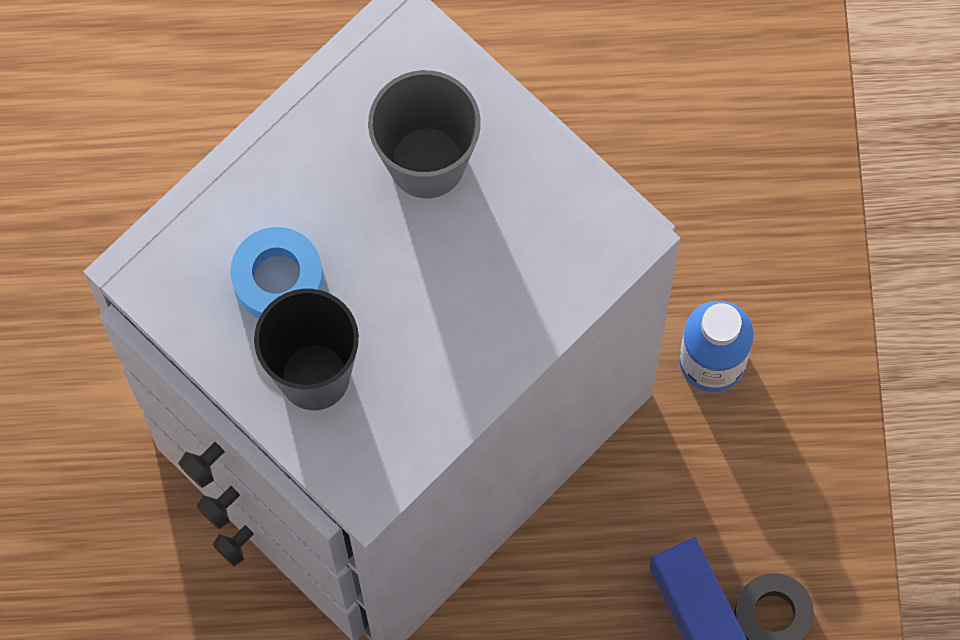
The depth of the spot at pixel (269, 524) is 2.30 m.
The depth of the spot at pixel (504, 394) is 2.11 m.
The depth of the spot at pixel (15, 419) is 2.54 m.
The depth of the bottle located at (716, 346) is 2.45 m.
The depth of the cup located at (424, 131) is 2.16 m.
